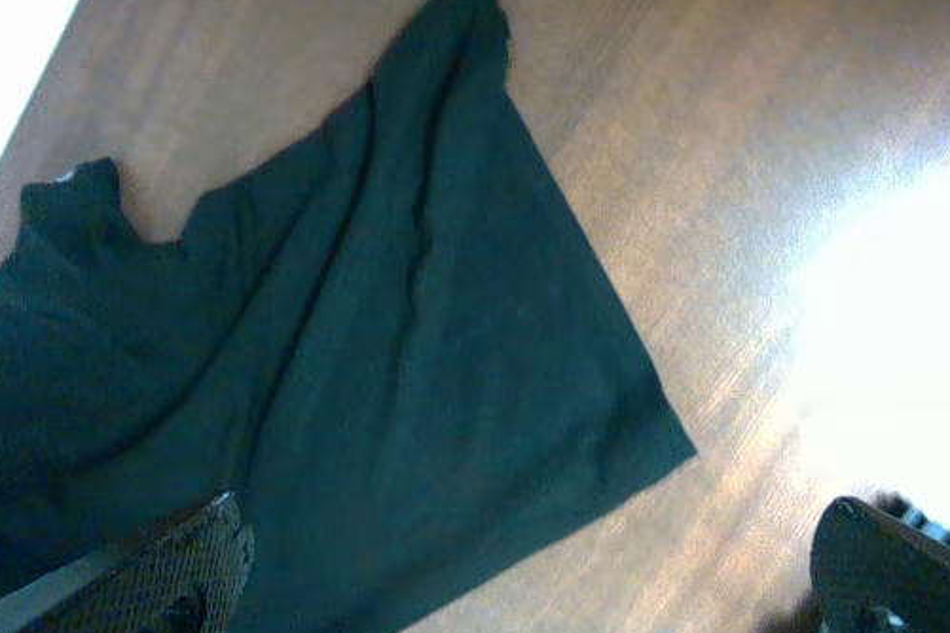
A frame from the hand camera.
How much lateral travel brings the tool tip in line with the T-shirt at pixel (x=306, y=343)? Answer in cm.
17.5 cm left

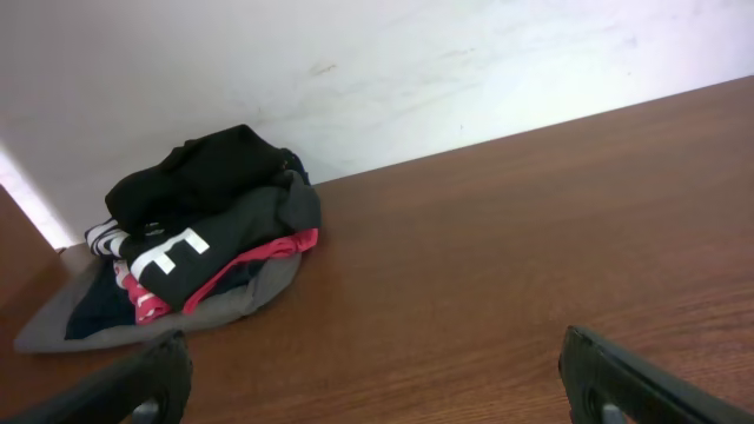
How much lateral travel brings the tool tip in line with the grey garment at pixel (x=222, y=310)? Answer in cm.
15.0 cm left

